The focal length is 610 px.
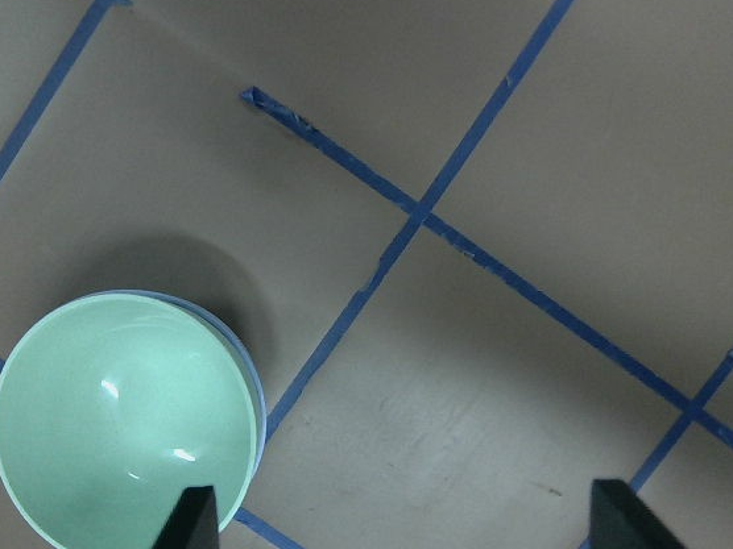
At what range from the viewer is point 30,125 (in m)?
0.398

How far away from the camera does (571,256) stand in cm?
43.0

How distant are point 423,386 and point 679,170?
232mm

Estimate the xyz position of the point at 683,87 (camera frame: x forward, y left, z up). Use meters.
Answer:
(0.421, -0.215, 0.127)

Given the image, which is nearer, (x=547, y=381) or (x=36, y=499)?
(x=36, y=499)

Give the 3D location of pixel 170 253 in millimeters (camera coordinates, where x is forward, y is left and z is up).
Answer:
(414, 134, 14)

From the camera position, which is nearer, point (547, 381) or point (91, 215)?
point (91, 215)

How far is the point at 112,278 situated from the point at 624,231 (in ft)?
1.163

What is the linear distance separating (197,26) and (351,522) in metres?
0.359

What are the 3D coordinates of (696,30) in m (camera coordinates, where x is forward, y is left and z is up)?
(0.417, -0.222, 0.164)

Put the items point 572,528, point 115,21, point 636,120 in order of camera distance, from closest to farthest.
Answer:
point 115,21, point 636,120, point 572,528

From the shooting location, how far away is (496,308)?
1.414 ft

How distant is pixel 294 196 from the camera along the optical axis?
41.5cm

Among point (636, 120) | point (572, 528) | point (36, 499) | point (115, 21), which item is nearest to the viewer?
point (36, 499)

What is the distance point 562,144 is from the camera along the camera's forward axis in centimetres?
42.1

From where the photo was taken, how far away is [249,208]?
1.358 feet

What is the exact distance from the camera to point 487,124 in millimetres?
416

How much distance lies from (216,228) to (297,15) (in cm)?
15.1

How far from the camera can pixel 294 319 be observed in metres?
0.424

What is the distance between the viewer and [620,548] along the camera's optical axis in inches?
5.13

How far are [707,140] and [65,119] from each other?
0.435m

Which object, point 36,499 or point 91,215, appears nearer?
point 36,499

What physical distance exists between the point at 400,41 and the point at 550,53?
101mm
